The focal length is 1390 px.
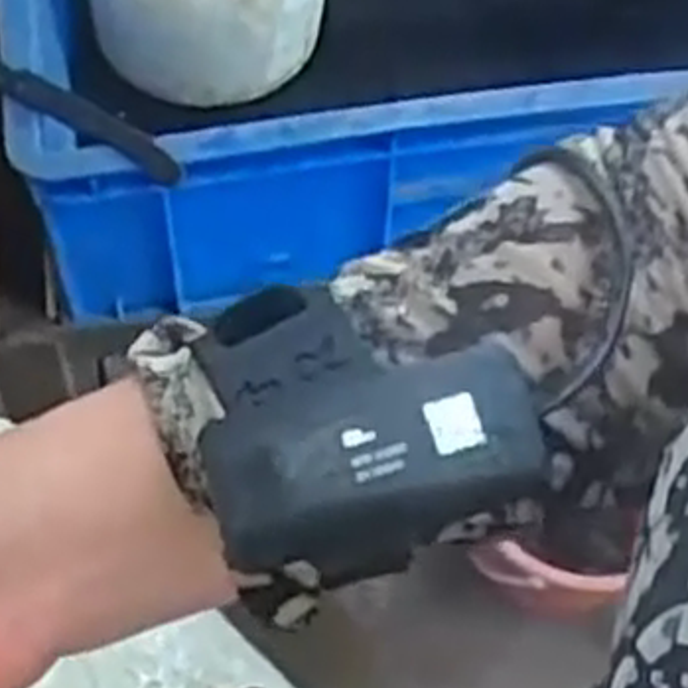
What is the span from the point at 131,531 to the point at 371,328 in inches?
2.88

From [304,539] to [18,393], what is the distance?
49.2 cm

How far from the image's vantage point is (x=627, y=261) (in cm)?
32.6

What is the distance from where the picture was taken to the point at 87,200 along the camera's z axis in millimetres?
652

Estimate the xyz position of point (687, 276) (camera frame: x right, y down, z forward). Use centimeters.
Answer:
(7.8, -1.5, 32.6)

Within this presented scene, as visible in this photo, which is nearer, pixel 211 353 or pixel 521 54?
pixel 211 353

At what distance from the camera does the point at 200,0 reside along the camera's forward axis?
0.739 meters

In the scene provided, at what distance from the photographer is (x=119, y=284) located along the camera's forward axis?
0.745m

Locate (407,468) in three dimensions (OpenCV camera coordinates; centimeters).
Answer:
(1.2, 2.5, 28.5)

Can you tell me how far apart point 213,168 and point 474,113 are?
4.90 inches

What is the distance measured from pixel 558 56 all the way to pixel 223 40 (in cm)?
26.3

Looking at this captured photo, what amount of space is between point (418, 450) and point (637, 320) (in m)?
0.069

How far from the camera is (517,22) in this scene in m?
0.909

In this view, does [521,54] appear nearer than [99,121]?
No

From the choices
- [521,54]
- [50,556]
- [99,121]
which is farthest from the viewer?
[521,54]

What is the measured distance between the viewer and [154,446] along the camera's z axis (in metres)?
0.313

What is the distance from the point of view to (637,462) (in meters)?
0.346

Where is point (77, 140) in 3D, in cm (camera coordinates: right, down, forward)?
(-12.6, -9.6, 65.1)

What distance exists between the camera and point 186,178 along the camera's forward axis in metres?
0.661

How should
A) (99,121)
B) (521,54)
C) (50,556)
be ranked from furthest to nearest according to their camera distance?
1. (521,54)
2. (99,121)
3. (50,556)

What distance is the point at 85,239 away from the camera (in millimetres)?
705

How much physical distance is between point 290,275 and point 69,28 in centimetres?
19.4
